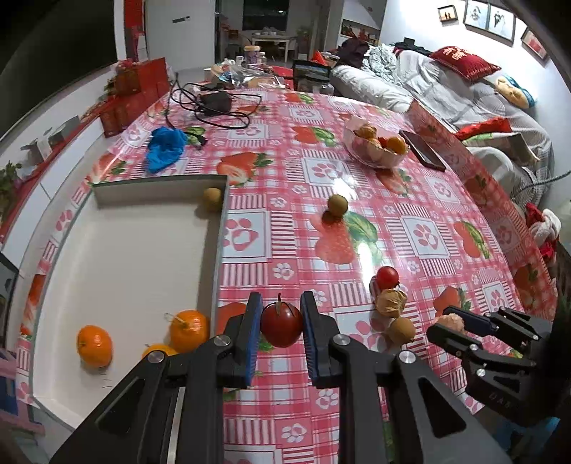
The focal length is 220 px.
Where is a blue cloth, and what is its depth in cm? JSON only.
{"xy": [166, 148], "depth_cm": 31.1}
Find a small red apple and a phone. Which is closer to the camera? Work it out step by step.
Small red apple: pixel (281, 326), depth ≈ 10.1 cm
Phone: pixel (423, 150), depth ≈ 40.9 cm
Comparison: 10.1 < 40.9
Closer: small red apple
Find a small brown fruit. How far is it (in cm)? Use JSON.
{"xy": [212, 199], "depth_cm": 23.2}
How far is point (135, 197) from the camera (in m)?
0.240
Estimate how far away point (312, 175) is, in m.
0.305
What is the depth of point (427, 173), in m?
0.363
